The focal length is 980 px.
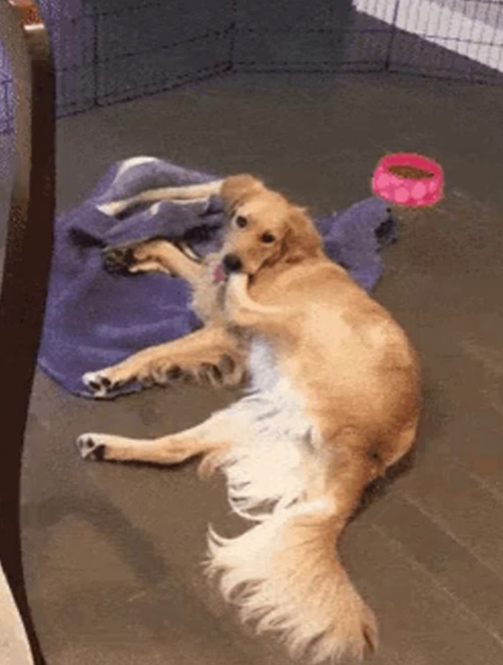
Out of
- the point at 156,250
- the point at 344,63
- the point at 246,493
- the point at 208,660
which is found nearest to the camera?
the point at 208,660

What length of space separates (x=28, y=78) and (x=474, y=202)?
78.0 inches

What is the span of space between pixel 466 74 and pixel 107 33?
3.98 feet

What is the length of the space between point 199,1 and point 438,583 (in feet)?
8.57

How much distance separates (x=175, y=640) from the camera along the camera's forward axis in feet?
4.50

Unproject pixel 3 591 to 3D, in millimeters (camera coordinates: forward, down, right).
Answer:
(745, 196, -187)

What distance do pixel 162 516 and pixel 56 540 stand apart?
0.56ft

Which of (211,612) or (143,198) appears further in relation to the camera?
(143,198)

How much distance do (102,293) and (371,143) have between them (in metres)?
1.12

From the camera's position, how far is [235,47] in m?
3.30

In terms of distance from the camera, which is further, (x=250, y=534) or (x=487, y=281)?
(x=487, y=281)

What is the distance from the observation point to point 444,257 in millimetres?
2329

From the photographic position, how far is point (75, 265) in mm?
2102

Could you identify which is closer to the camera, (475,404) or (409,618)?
(409,618)

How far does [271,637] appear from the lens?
4.55ft

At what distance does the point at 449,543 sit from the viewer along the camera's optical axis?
157 centimetres

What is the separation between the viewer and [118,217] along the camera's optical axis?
226 centimetres

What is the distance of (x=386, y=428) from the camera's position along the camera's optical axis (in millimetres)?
1638

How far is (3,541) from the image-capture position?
1.09m

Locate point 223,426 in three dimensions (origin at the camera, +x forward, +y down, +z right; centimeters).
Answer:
(172, 16, -5)

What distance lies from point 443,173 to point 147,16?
1.35 m

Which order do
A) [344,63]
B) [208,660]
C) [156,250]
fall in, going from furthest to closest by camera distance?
[344,63] → [156,250] → [208,660]

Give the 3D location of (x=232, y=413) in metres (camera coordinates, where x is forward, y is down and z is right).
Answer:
(1.75, 0.14, -0.03)
